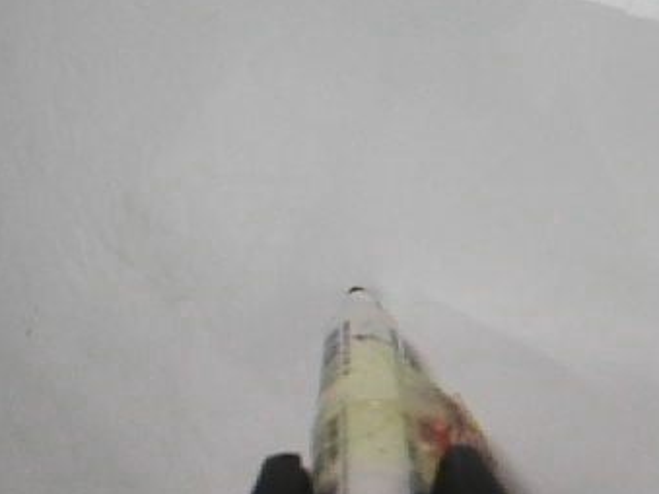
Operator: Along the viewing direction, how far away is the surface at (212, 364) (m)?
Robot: 0.244 m
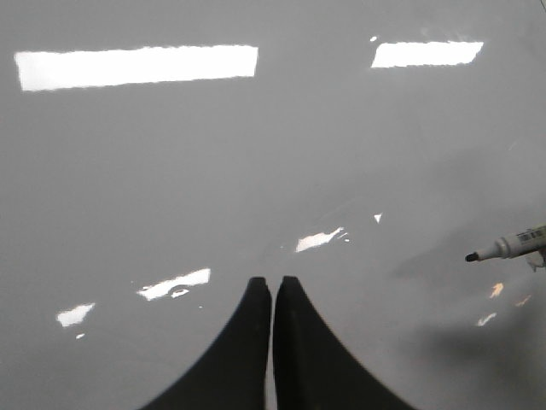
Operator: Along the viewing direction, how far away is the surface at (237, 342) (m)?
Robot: 0.079 m
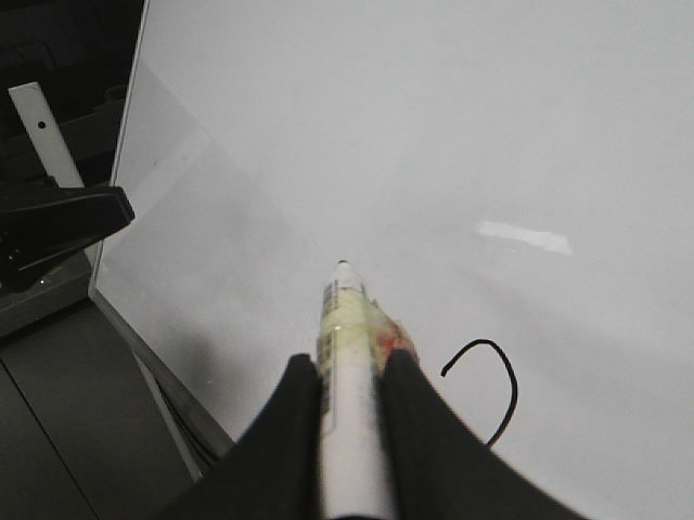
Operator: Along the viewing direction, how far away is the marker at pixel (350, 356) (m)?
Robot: 0.110 m
